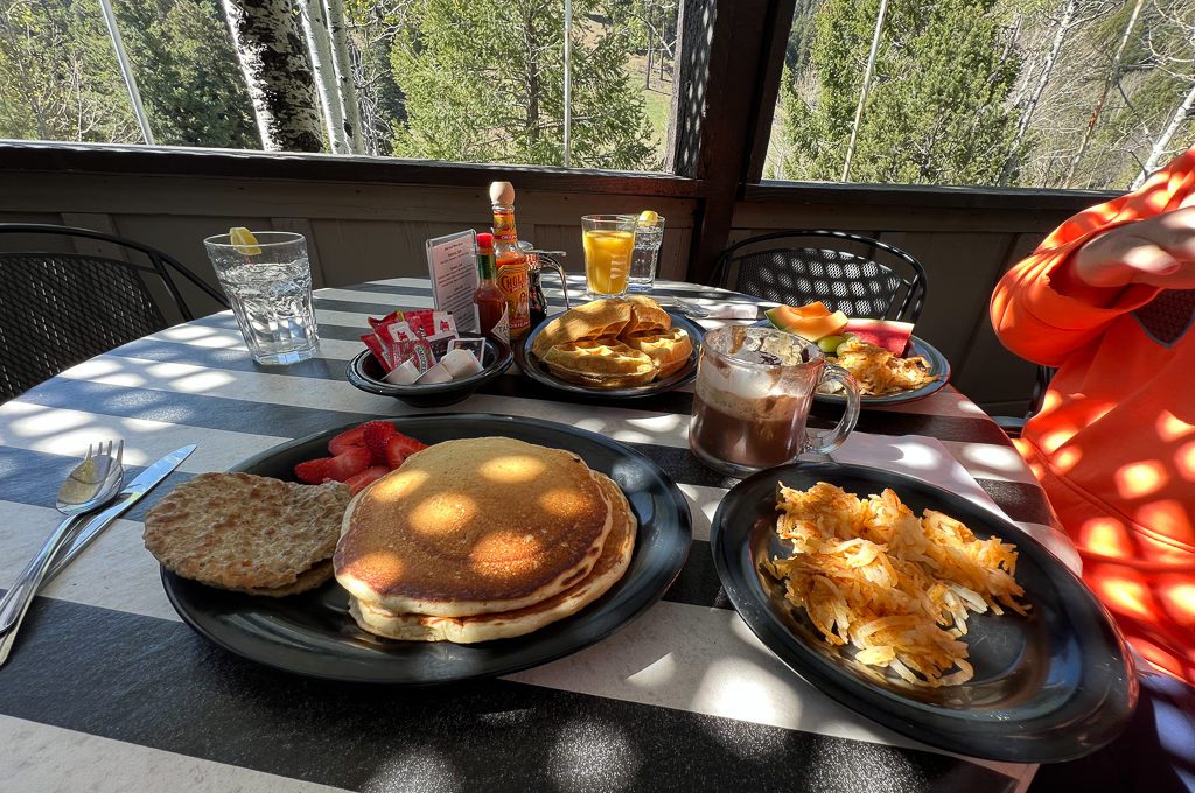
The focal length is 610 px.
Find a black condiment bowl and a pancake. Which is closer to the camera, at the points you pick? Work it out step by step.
Black condiment bowl: at (428, 392), depth ≈ 53.4 cm
Pancake: at (518, 616), depth ≈ 32.1 cm
Compare the depths: 32.1 < 53.4
Closer to the camera: pancake
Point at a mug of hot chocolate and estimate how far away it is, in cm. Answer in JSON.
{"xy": [762, 400], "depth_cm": 44.6}
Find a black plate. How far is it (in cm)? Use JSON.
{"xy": [424, 664], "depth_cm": 30.1}
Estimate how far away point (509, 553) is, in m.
0.34
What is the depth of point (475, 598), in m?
0.32
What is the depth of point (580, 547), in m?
0.35
